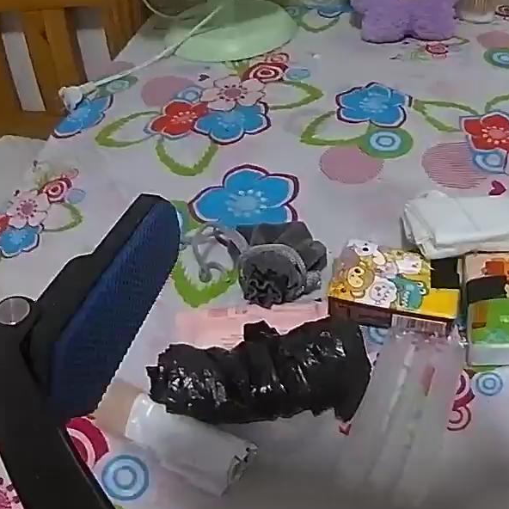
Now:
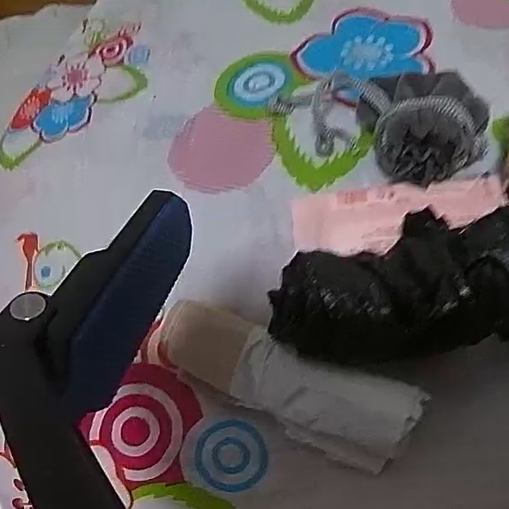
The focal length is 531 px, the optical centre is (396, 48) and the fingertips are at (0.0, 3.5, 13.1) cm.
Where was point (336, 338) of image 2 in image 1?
[191, 402]
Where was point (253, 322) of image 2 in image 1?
[140, 389]
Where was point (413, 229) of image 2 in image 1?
[251, 335]
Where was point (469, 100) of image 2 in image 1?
[306, 244]
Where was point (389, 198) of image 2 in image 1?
[243, 314]
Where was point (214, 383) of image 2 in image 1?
[115, 429]
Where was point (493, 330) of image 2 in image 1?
[306, 408]
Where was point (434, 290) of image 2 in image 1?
[257, 376]
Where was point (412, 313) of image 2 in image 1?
[239, 390]
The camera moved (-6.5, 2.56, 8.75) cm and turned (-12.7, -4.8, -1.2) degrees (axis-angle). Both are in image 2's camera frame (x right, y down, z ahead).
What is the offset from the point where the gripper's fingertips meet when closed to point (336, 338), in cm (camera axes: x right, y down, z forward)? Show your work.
In image 1: (191, 402)
Lens distortion: too large to triangulate
Estimated depth ≈ 15.2 cm
Right of the camera ≈ -1.9 cm
Down from the camera ≈ 9.3 cm
From the fingertips = (right, down, depth) - fingertips = (-1.9, 9.3, 15.2) - (0.0, 3.5, 13.1) = (-1.9, 5.8, 2.1) cm
Would the fingertips close on that exact spot? no
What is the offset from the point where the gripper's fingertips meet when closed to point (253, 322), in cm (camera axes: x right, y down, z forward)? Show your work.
In image 1: (140, 389)
Lens distortion: too large to triangulate
Estimated depth ≈ 16.6 cm
Right of the camera ≈ -5.1 cm
Down from the camera ≈ 9.8 cm
From the fingertips = (right, down, depth) - fingertips = (-5.1, 9.8, 16.6) - (0.0, 3.5, 13.1) = (-5.1, 6.3, 3.5) cm
Would the fingertips close on that exact spot? no
